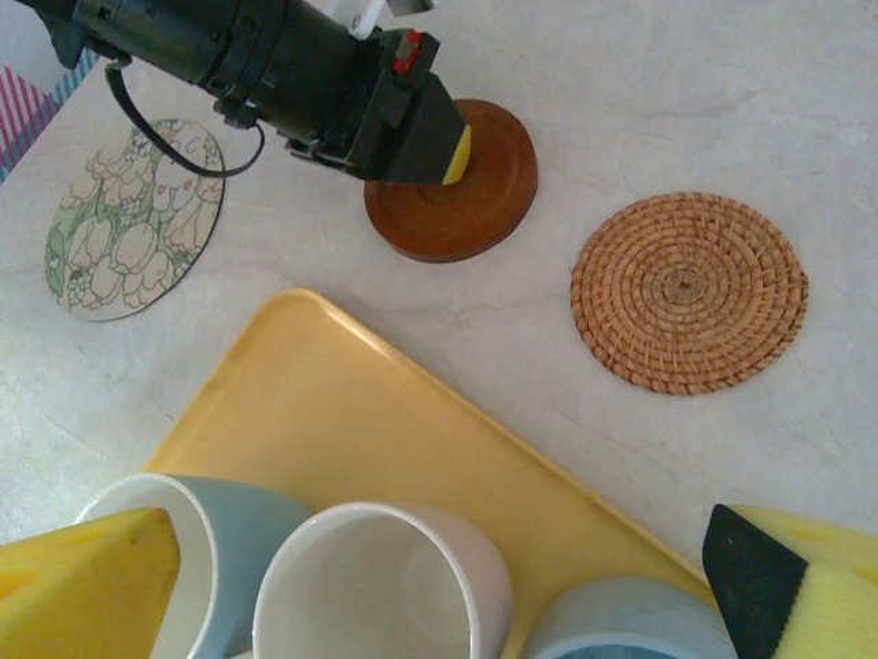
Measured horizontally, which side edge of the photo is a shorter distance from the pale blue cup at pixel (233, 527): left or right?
left
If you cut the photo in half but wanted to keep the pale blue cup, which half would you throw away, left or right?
right
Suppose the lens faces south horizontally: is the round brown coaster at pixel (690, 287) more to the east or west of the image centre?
west
